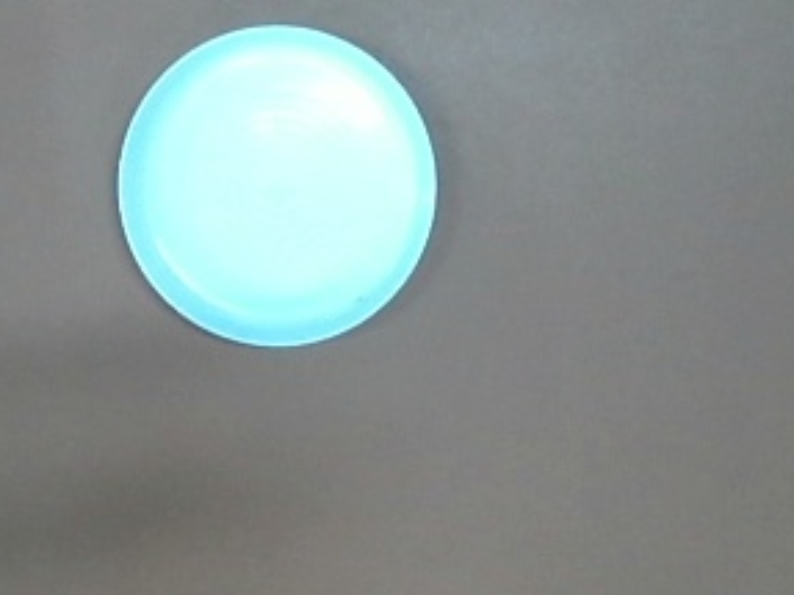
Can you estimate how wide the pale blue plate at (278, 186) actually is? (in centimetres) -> About 18.6 centimetres across.
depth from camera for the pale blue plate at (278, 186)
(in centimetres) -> 63.1 centimetres from the camera.
